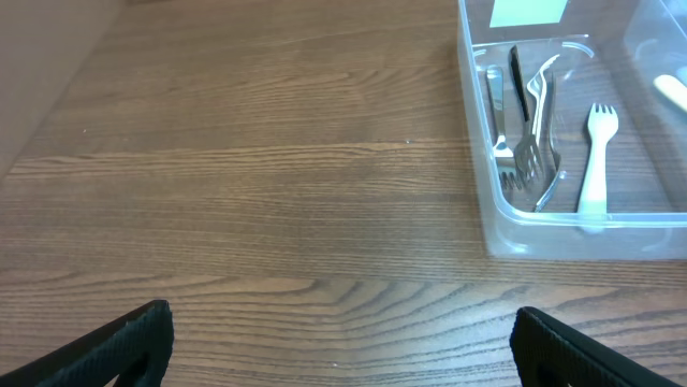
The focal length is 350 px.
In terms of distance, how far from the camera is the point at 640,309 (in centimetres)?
26.8

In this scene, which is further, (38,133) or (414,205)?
(38,133)

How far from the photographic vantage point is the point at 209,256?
1.162 ft

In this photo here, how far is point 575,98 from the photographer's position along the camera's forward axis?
383mm

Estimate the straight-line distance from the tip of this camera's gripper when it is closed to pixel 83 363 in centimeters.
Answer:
5.7

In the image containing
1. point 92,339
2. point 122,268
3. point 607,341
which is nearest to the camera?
point 92,339

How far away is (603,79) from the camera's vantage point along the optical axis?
389 mm

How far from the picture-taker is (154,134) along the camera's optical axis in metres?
0.47

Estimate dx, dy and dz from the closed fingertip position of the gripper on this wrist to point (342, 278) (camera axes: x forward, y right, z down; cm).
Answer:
(22.4, -0.1, 4.3)

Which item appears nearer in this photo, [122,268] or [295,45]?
[122,268]

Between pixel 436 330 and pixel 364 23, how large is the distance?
17.28 inches

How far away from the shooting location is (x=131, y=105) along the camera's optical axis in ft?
1.66

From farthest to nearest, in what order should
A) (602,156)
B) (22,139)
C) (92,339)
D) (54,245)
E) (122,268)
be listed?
(22,139) > (54,245) > (122,268) > (602,156) > (92,339)

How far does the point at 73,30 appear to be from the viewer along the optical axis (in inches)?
22.73

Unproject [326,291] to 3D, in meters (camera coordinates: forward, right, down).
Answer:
(0.316, -0.016, 0.088)

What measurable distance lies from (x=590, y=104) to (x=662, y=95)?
6.9cm

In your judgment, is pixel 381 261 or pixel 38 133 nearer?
pixel 381 261

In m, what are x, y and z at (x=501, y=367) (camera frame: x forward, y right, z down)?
(0.263, 0.120, 0.131)

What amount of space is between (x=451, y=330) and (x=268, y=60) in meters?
0.43

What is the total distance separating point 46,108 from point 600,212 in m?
0.74

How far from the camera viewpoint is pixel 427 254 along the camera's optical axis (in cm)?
31.9

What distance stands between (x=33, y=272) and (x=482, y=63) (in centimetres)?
57.2

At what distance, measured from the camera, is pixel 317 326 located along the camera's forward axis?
301mm

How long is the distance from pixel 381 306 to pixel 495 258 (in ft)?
0.36

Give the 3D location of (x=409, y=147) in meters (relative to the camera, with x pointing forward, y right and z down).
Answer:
(0.384, 0.071, -0.052)

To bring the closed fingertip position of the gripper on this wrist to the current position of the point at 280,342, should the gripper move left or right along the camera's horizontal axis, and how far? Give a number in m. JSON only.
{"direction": "left", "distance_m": 0.054}

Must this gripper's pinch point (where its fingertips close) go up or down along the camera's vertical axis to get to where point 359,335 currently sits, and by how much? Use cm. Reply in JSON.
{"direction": "down", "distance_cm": 8.4}
